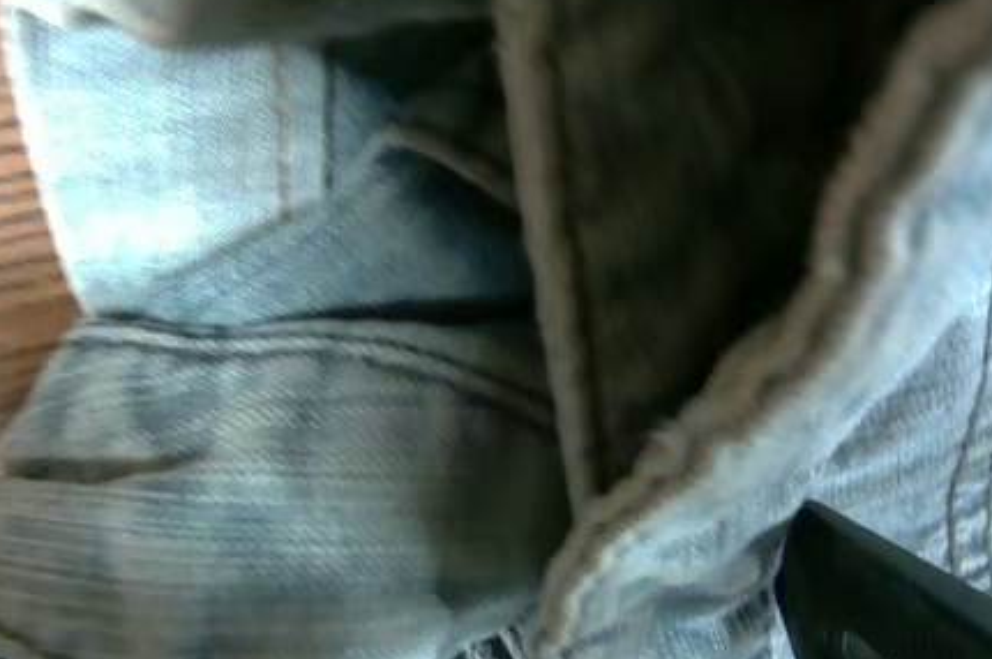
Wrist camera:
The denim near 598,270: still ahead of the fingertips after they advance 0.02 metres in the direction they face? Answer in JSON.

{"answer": false}

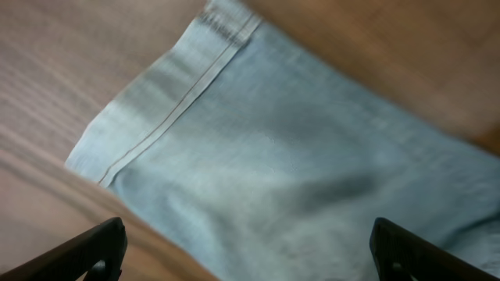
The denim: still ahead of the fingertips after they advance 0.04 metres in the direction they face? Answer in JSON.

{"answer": true}

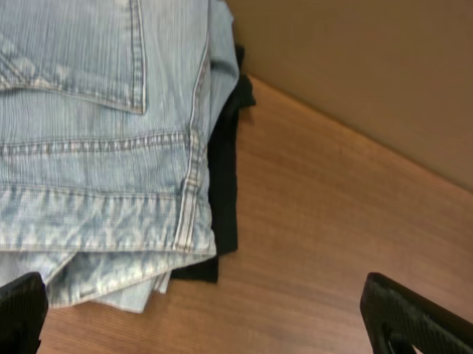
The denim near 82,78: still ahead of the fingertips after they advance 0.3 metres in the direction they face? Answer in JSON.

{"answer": false}

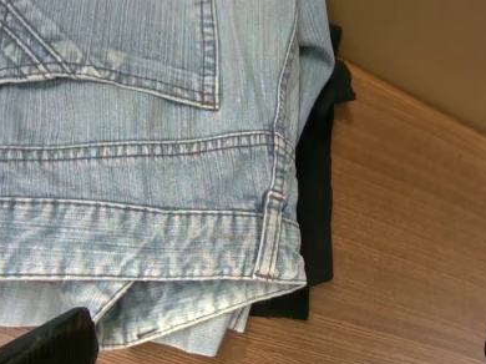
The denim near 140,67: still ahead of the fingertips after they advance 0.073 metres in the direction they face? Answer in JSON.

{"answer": true}

